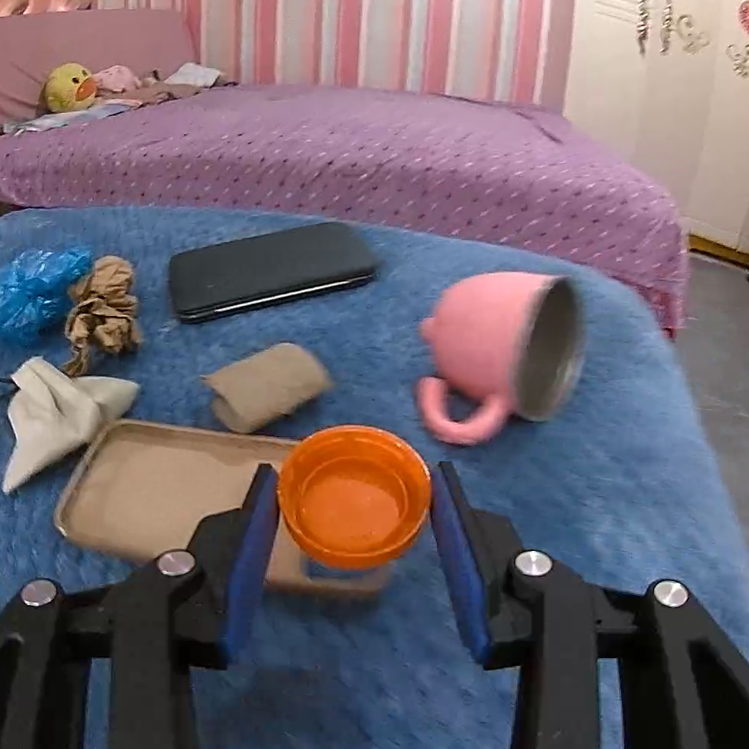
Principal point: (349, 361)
Tell me the coordinates of the dark wallet in the camera's frame of reference, where the axes are x right, y down, z forward, in millimeters. (-59, -51, 336)
Provide the 3D position vector of the pink mug in the camera's frame, axes x right, y down, z forward, in millimeters. (73, 3, 218)
